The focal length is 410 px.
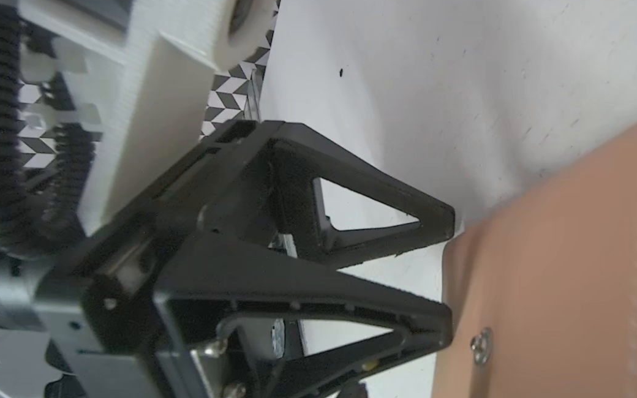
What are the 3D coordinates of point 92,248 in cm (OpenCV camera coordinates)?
(-5.8, 1.2, 12.6)

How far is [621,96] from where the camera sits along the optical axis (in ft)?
0.32

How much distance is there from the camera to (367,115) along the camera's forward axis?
0.23 meters

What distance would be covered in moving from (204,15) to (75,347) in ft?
0.29

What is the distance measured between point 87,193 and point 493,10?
0.474 ft

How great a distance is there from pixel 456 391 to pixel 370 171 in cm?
8.3

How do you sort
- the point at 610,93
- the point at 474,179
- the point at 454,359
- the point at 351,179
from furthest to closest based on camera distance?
the point at 351,179 > the point at 474,179 > the point at 454,359 > the point at 610,93

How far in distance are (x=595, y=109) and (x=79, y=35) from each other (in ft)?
0.46

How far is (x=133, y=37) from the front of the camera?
112 mm

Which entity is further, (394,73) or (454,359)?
(394,73)

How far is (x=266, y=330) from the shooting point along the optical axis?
0.15m

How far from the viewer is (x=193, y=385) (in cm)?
13.4

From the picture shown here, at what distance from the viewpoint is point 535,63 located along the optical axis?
123 millimetres

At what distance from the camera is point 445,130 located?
0.542ft

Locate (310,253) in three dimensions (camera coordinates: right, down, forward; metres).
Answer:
(-0.001, 0.023, 0.197)

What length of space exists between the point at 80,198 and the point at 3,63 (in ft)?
0.13

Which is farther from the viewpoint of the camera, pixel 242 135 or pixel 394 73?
pixel 394 73

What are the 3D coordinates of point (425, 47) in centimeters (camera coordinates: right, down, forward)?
(5.0, -6.5, 17.9)

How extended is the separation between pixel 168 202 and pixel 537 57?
125 mm

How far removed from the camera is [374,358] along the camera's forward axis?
13.6cm

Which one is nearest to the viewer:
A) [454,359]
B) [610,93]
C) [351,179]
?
[610,93]

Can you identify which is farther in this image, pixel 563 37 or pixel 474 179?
pixel 474 179

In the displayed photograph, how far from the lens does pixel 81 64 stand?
0.417ft
